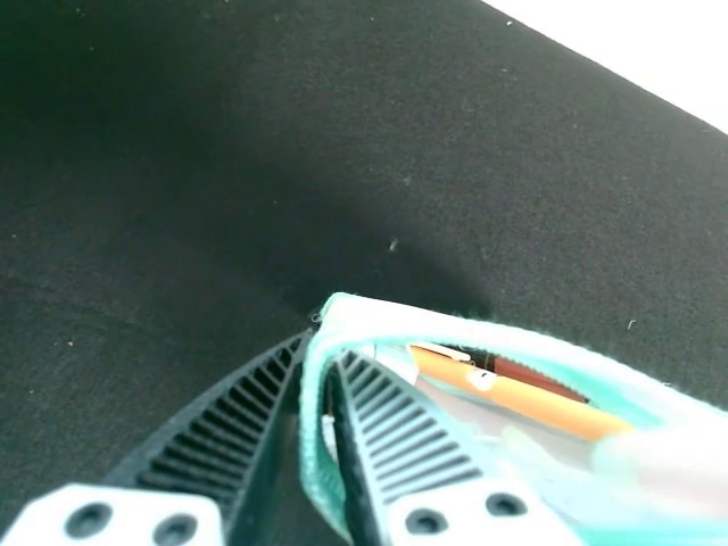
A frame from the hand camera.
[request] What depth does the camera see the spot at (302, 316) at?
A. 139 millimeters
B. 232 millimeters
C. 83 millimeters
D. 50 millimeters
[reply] B
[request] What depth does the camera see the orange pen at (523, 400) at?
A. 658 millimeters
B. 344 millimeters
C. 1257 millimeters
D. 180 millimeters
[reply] D
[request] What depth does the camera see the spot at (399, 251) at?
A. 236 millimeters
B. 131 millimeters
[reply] A
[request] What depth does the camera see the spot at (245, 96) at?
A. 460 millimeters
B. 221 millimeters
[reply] B
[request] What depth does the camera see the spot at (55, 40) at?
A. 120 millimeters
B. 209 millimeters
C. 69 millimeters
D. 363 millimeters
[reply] B
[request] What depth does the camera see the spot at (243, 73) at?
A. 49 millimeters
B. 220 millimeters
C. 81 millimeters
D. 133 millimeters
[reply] B
